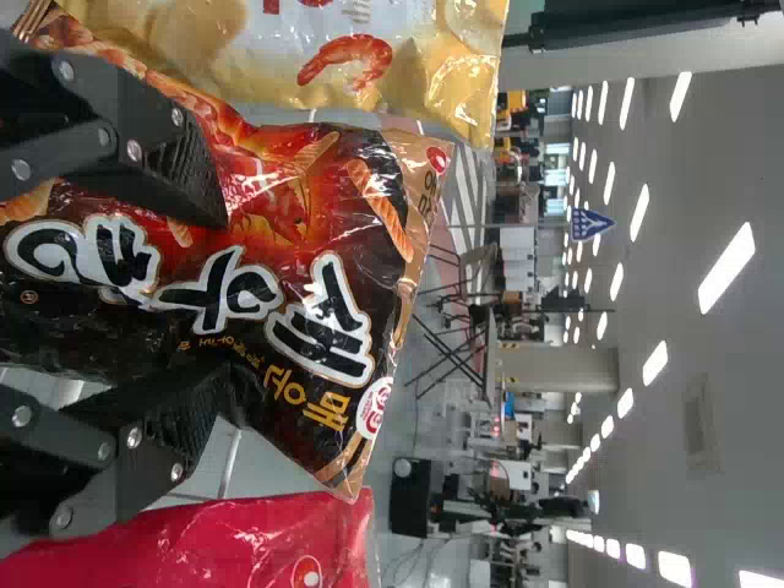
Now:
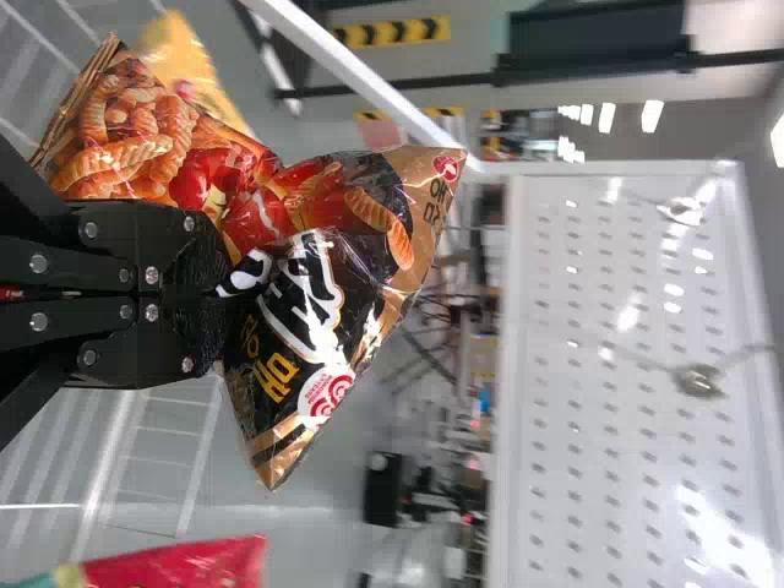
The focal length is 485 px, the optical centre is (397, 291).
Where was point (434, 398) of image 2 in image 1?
[457, 403]
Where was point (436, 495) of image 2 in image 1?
[468, 502]
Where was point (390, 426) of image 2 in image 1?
[413, 434]
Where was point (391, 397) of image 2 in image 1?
[415, 402]
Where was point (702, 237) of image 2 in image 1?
out of view
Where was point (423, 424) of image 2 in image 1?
[447, 430]
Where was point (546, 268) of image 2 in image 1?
out of view
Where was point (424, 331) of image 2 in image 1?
[446, 332]
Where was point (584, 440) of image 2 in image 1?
out of view
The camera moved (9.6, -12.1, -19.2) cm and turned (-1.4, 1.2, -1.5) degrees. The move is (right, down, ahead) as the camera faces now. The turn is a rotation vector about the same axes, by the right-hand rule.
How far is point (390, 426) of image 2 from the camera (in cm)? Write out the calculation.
Same point in image 1: (413, 434)
Lens distortion: small
Without the rotation = (413, 434) rotated by (1.4, -1.2, 1.5) degrees = (399, 421)
Parallax in x = 399 - 390 = 9 px, too small to triangulate
Depth: about 466.3 cm
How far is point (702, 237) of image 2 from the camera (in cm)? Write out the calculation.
Same point in image 1: out of view, so can't triangulate
Depth: about 38.9 cm
